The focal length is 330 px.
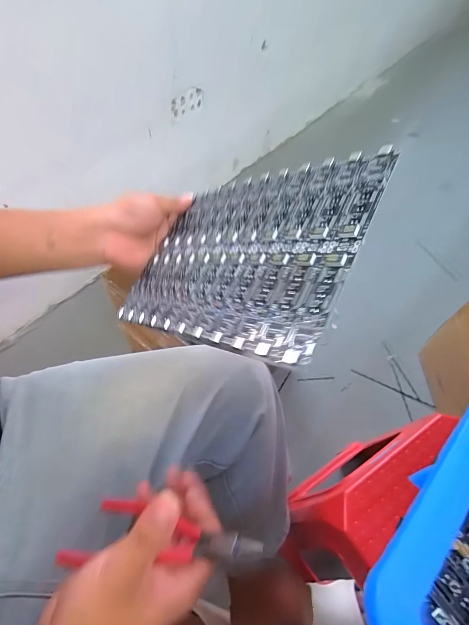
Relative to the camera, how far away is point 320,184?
11.33 inches

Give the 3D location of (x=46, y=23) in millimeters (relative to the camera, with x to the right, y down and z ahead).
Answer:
(-508, -780, 918)

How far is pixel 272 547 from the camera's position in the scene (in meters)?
0.554

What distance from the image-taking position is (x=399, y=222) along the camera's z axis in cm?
180.1

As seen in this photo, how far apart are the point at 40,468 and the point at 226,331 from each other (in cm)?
25.1

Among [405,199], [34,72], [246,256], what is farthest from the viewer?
[405,199]

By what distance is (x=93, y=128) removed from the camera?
1.147 m

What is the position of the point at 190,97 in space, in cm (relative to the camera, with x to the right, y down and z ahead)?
(-16.1, -77.8, 124.1)

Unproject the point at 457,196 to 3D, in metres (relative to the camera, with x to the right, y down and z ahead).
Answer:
(1.150, -0.595, 1.799)

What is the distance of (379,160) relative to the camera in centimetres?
26.2

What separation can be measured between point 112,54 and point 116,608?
1.193m

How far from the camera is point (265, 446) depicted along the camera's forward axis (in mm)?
475

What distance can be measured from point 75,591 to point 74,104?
129.2cm

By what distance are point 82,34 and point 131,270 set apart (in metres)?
0.723

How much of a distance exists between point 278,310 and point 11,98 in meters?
1.328

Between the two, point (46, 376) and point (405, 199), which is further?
point (405, 199)

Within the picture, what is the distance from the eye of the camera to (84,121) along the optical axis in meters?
1.128

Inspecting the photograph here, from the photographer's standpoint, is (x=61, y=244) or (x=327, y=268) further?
(x=61, y=244)

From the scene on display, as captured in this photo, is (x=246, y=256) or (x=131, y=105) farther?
(x=131, y=105)

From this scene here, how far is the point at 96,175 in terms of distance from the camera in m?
1.286

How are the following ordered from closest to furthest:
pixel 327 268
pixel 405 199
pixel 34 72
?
pixel 327 268 < pixel 34 72 < pixel 405 199

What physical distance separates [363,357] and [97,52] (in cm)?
122.9

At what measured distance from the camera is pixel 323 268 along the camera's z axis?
236 mm
